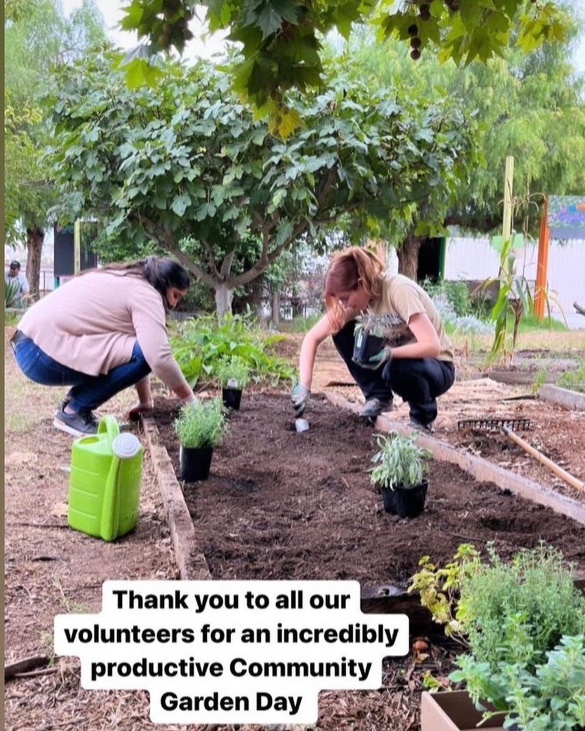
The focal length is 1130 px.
width of the wooden plank at 175,508 in scene (meters) = 0.09
